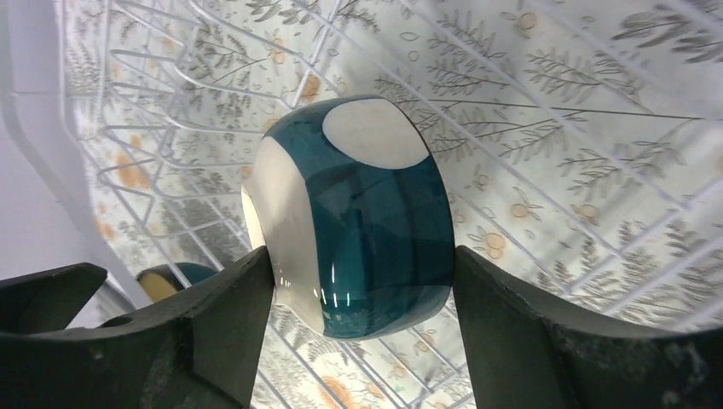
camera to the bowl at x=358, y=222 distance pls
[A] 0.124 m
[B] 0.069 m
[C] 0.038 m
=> A
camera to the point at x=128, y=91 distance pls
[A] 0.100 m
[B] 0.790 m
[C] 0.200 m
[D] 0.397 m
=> D
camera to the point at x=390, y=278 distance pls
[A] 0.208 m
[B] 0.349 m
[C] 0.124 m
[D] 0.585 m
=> C
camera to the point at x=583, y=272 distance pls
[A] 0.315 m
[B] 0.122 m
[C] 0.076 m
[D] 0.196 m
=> D
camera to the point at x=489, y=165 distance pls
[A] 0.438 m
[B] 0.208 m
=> B
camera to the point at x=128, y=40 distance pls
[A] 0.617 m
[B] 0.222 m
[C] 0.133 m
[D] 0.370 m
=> D
